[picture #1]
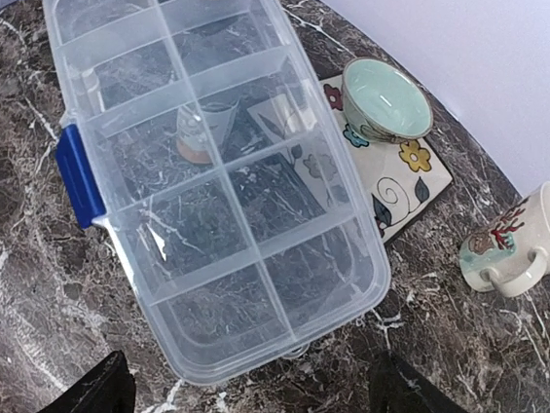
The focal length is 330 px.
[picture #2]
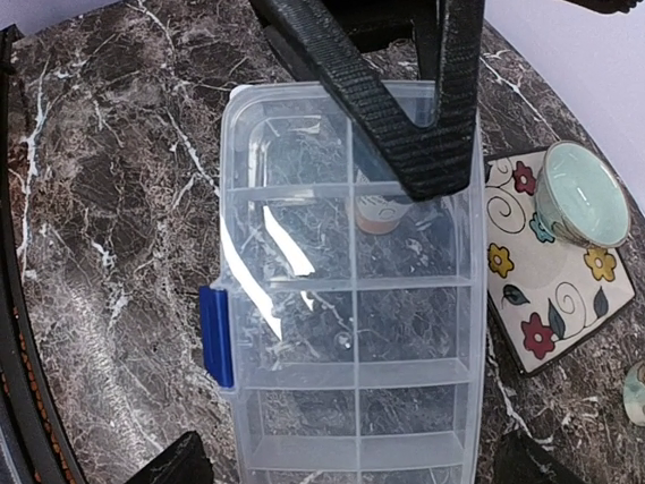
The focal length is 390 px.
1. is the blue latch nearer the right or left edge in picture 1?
left
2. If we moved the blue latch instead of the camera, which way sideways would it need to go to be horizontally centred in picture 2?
right
